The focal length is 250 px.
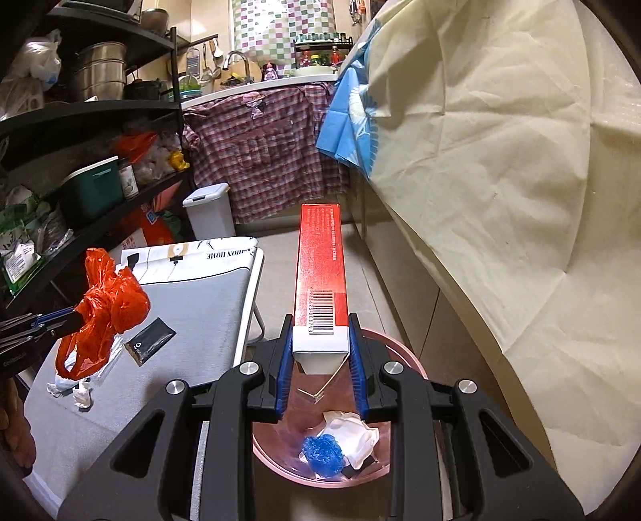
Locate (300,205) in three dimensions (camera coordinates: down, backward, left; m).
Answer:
(-0.310, -1.303, 0.108)

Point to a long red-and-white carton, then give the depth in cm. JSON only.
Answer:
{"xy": [321, 281], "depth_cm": 12.4}

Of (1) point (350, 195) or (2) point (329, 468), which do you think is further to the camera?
(1) point (350, 195)

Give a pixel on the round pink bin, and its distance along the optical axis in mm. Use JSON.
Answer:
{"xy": [405, 353], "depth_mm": 326}

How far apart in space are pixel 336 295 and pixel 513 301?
4.85 inches

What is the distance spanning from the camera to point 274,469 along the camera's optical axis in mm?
193

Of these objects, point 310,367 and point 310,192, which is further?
point 310,192

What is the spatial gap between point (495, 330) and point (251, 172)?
1.24m

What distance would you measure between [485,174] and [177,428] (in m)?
0.24

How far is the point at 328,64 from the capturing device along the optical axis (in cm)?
124.8

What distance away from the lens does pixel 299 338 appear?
0.10 metres

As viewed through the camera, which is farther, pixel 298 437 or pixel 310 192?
pixel 310 192

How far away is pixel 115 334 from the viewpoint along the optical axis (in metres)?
0.17

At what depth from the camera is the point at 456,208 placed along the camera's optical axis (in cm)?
21.0

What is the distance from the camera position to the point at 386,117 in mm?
352

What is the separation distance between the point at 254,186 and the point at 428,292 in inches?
41.07

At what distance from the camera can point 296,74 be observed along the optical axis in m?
1.05

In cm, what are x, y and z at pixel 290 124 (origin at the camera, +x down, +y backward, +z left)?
(-67.2, -105.8, 14.6)

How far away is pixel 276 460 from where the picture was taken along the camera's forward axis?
23.3 cm
